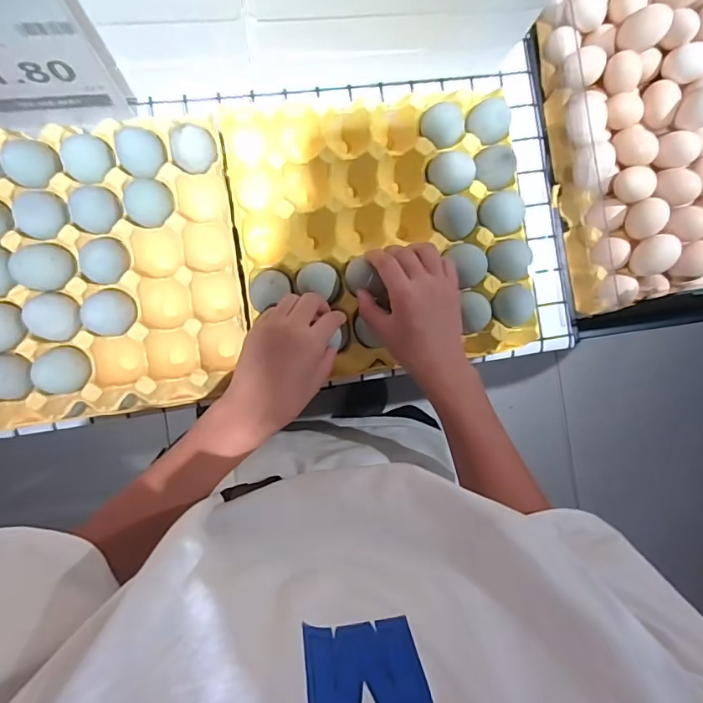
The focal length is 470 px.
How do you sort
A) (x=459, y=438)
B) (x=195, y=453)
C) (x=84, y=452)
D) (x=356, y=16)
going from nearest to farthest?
(x=195, y=453), (x=459, y=438), (x=356, y=16), (x=84, y=452)

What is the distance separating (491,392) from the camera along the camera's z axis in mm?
1541

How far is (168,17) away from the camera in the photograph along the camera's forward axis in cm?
42.7

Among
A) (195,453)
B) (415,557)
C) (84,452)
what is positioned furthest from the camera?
(84,452)

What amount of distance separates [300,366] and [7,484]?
127.4cm

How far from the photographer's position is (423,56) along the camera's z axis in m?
0.534

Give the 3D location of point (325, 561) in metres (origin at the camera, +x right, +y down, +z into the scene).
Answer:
(-0.016, 0.128, 0.289)

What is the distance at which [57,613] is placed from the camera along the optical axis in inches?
10.12

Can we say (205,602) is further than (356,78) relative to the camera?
No

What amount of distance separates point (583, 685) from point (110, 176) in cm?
50.9

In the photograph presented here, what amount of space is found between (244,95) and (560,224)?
41.1 centimetres

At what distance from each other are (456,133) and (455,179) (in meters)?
0.047

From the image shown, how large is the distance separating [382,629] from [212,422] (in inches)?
7.76

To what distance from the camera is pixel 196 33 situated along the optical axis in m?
0.455

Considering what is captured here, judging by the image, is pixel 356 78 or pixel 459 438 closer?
pixel 459 438

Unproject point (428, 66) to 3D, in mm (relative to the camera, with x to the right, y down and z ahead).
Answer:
(91, -334, 554)

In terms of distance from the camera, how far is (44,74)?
16.88 inches

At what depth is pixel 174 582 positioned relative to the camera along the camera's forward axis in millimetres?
230

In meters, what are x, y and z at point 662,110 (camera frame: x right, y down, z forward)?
(0.373, -0.289, 0.567)

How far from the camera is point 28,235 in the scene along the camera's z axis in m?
0.441

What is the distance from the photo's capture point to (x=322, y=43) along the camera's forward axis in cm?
48.6

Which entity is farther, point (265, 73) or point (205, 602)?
point (265, 73)

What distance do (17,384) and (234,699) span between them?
36.9 cm
